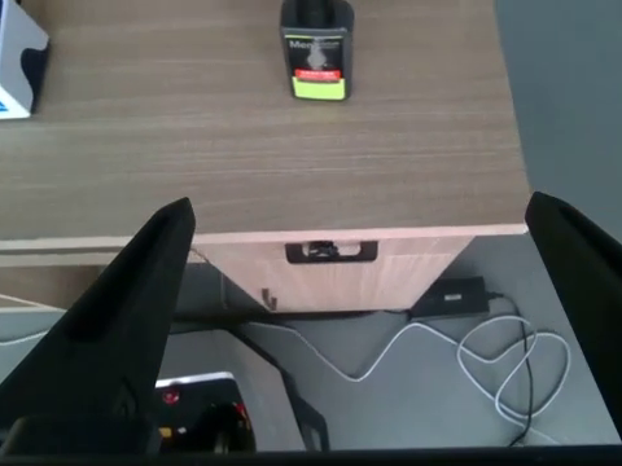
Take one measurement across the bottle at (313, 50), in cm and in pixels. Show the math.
Physical size ≈ 6.1 cm
Endpoints: (284, 50), (351, 50)
Size in pixels = 351 - 284 = 67 px
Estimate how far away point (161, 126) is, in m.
0.449
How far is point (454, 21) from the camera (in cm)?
48.8
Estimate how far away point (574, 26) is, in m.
1.397
